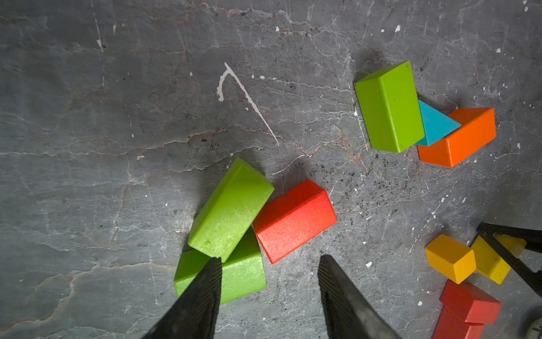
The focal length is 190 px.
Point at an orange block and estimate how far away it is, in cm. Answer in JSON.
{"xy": [471, 137], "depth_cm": 17.2}
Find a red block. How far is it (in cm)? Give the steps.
Location: (298, 215)
Edges: (259, 240), (328, 197)
Size in pixels = √((328 - 259)² + (240 - 197)²) = 81 px
Actual size ≈ 5.9 cm
Distance from the camera = focal length · actual size / size in pixels = 190 · 5.9 / 81 = 13.8 cm
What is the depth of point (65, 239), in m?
0.13
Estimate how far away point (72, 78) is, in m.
0.12
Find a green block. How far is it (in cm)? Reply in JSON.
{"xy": [386, 89], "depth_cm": 14.0}
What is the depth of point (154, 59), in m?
0.12
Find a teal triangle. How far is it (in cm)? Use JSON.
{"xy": [439, 125], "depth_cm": 15.9}
